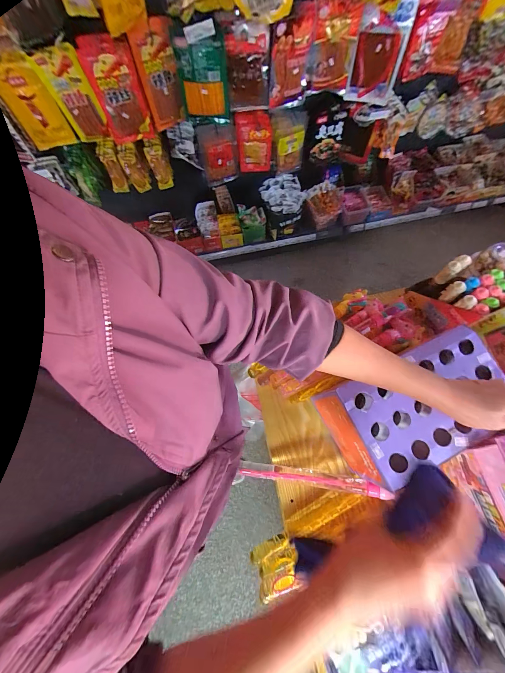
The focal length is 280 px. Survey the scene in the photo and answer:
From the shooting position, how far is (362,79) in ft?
3.66

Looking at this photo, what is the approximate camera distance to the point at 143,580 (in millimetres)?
173

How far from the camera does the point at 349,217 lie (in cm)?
157.1

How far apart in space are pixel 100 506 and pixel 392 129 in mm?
1673

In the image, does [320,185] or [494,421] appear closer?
[494,421]

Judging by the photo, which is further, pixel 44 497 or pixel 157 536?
pixel 157 536

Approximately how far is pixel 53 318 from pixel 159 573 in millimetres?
175

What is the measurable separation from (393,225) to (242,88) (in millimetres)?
1165

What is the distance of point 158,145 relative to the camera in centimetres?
123.7

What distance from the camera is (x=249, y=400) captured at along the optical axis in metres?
0.87

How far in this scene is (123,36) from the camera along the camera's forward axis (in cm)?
92.6

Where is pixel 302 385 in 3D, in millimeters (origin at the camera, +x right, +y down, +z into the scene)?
(106, 104, 588)

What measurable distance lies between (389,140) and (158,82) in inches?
40.79

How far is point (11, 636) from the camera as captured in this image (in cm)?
13.0

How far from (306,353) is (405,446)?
23.1 centimetres

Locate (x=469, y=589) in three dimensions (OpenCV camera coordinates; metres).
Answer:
(0.322, 0.375, 0.411)

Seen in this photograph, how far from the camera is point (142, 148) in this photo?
3.950 ft

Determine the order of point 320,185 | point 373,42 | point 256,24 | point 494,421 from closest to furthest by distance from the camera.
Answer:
point 494,421
point 256,24
point 373,42
point 320,185

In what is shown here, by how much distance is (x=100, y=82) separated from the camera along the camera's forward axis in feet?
3.23

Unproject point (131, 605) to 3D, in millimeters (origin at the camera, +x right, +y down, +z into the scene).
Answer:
(-71, 158, 163)

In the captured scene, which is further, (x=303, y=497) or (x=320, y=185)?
(x=320, y=185)

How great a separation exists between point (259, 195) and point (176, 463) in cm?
160.5

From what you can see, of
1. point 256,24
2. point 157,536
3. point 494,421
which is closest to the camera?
point 157,536
